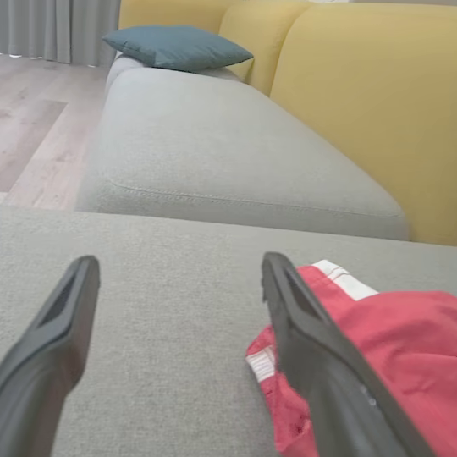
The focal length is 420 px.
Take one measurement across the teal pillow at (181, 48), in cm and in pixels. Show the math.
Real span ≈ 54.7 cm
Endpoints: (114, 48), (244, 48)
Span in the image = 244 − 114 = 130 px
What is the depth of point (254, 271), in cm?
37.8
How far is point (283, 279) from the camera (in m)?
0.093
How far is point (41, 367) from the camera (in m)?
0.073
